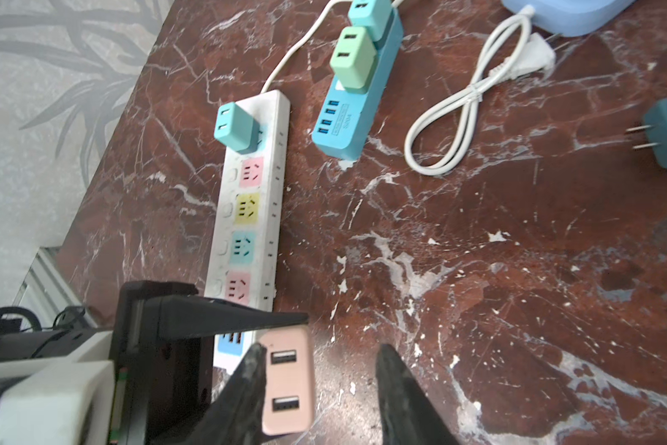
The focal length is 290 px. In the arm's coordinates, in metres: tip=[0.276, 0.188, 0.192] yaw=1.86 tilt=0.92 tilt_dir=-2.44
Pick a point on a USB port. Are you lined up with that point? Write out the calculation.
USB port: pixel (281, 403)
Spot straight below the gripper: (414, 322)
Offset right in the image ≈ -0.037 m
Offset up in the image ≈ -0.026 m
Image right, in the arm's axes = (cos(yaw), sin(yaw)) = (cos(1.86), sin(1.86)) = (-0.285, 0.958)
Image up, in the arm's axes = (-sin(yaw), cos(yaw)) = (-0.958, -0.285)
Move = offset right × image right + offset up × image up = -0.037 × (-0.285, 0.958) + (-0.026) × (-0.958, -0.285) = (0.035, -0.028) m
Goal = tip + move = (0.276, 0.188) + (0.035, -0.028) = (0.311, 0.160) m
Distance to move = √(0.035² + (-0.028)²) = 0.045 m
Lined up (within 0.02 m)? 0.045 ≥ 0.02, so no
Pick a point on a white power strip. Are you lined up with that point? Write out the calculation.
White power strip: pixel (241, 269)
Spot straight below the gripper: (414, 322)
Offset right in the image ≈ -0.171 m
Offset up in the image ≈ 0.049 m
Image right, in the arm's axes = (cos(yaw), sin(yaw)) = (cos(1.86), sin(1.86)) = (-0.285, 0.958)
Image up, in the arm's axes = (-sin(yaw), cos(yaw)) = (-0.958, -0.285)
Move = offset right × image right + offset up × image up = -0.171 × (-0.285, 0.958) + 0.049 × (-0.958, -0.285) = (0.002, -0.178) m
Goal = tip + move = (0.276, 0.188) + (0.002, -0.178) = (0.278, 0.010) m
Distance to move = √(0.002² + (-0.178)²) = 0.178 m
Lined up (within 0.02 m)? 0.178 ≥ 0.02, so no
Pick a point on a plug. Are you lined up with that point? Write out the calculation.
Plug: pixel (287, 342)
Spot straight below the gripper: (414, 322)
Offset right in the image ≈ -0.036 m
Offset up in the image ≈ -0.001 m
Image right, in the arm's axes = (cos(yaw), sin(yaw)) = (cos(1.86), sin(1.86)) = (-0.285, 0.958)
Image up, in the arm's axes = (-sin(yaw), cos(yaw)) = (-0.958, -0.285)
Move = offset right × image right + offset up × image up = -0.036 × (-0.285, 0.958) + (-0.001) × (-0.958, -0.285) = (0.011, -0.034) m
Goal = tip + move = (0.276, 0.188) + (0.011, -0.034) = (0.287, 0.154) m
Distance to move = √(0.011² + (-0.034)²) = 0.036 m
Lined up (within 0.02 m)? 0.036 ≥ 0.02, so no
